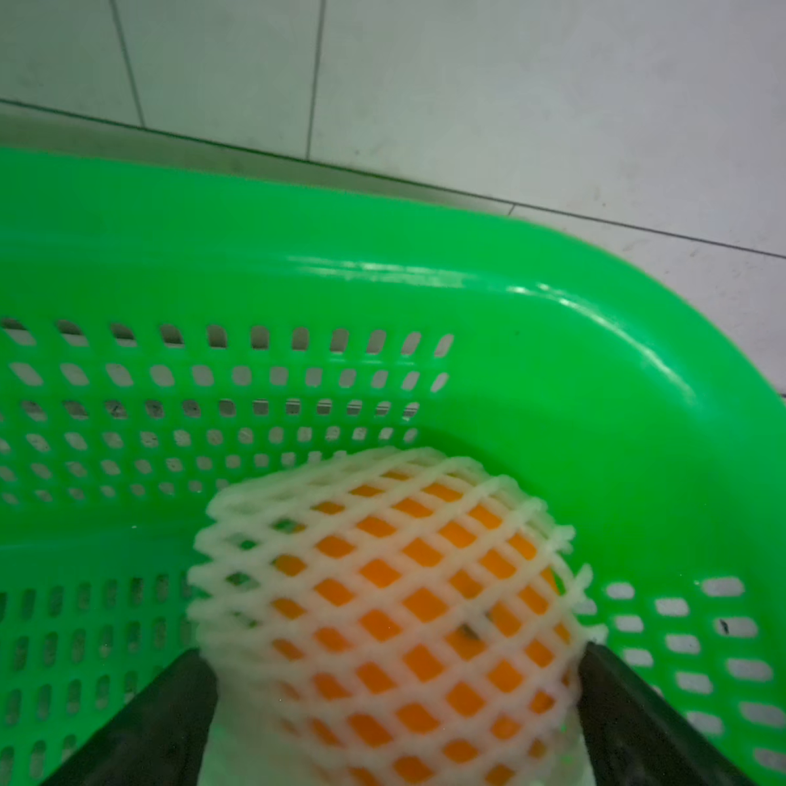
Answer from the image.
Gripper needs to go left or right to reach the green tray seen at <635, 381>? right
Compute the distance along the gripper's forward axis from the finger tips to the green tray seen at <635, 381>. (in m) 0.020
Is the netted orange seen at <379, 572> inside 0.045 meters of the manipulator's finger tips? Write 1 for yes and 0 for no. 1
